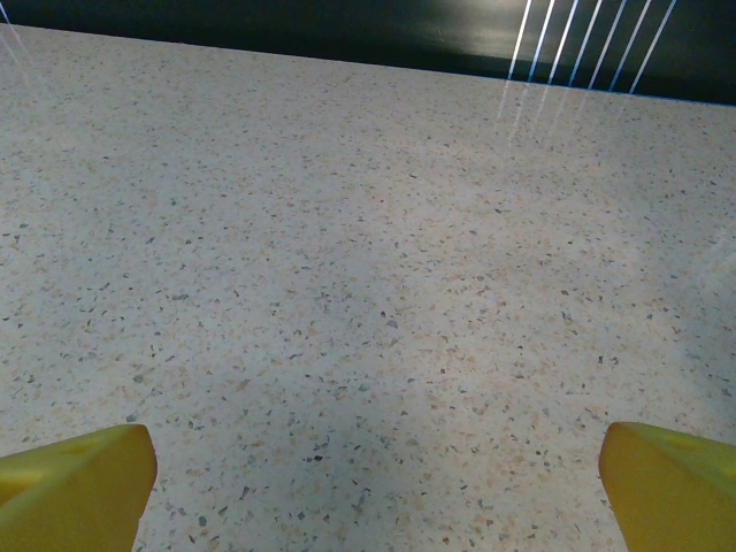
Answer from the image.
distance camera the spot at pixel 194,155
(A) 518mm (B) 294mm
B

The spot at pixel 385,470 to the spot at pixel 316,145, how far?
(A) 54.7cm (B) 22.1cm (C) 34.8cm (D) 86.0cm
B

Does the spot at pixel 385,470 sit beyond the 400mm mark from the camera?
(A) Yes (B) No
B

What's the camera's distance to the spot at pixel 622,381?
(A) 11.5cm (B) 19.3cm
B

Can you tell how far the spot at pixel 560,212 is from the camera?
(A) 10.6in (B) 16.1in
A

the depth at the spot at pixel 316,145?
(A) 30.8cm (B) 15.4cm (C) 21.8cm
A

